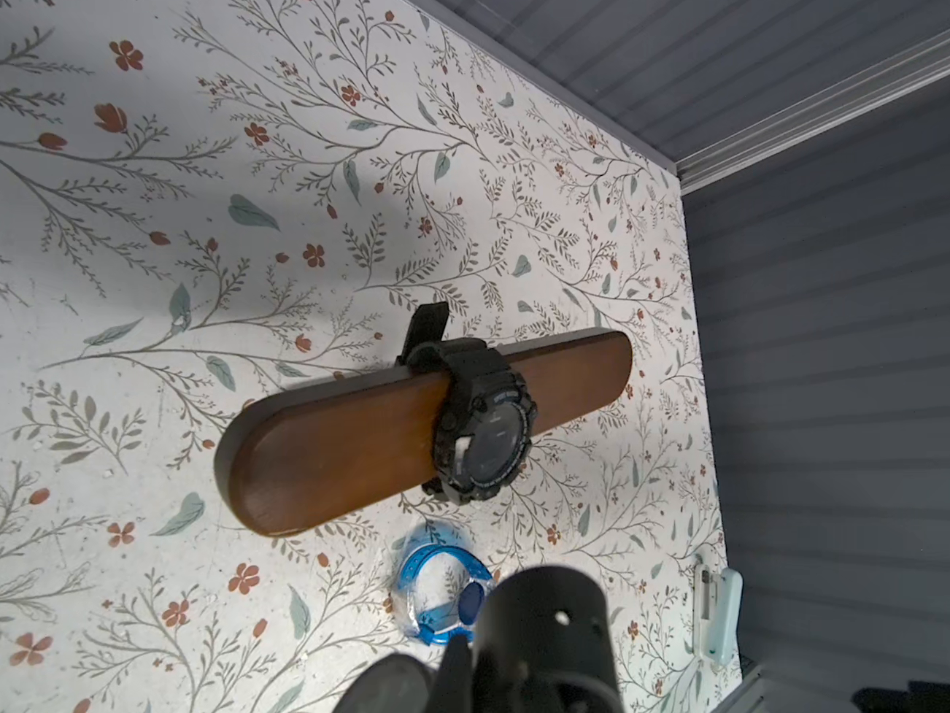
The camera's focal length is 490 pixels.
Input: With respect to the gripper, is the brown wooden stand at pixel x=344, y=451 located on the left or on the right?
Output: That's left.
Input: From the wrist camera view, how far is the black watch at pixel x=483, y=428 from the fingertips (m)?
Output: Roughly 0.11 metres.
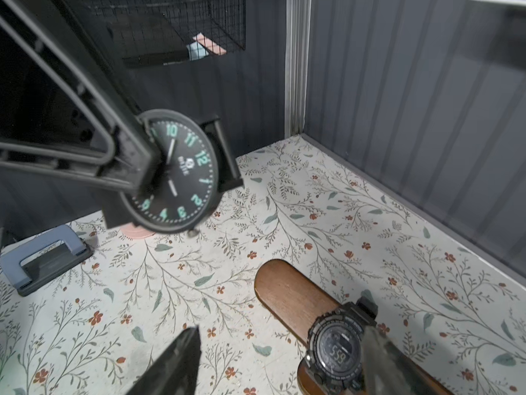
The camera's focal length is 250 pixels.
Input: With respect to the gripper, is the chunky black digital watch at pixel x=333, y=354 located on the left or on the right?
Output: That's right.
